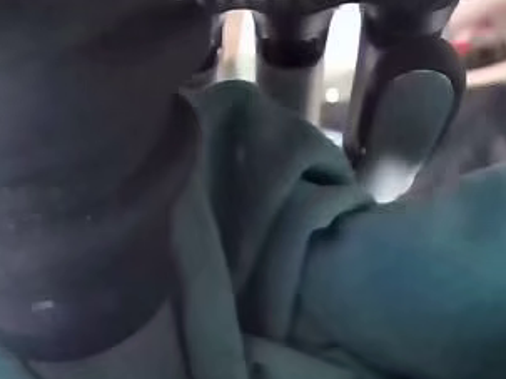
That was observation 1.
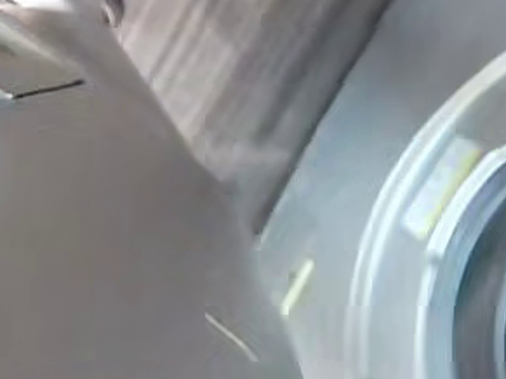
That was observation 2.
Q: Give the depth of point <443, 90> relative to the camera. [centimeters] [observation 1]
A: 10.4 centimetres
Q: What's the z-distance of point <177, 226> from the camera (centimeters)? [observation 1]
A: 7.3 centimetres
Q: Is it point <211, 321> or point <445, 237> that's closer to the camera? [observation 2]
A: Point <211, 321>
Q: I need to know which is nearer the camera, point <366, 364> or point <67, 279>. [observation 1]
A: Point <67, 279>
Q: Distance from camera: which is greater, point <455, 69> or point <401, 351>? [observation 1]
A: Point <455, 69>
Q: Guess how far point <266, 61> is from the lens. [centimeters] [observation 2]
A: 66.3 centimetres
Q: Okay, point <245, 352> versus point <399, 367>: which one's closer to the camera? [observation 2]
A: Point <245, 352>
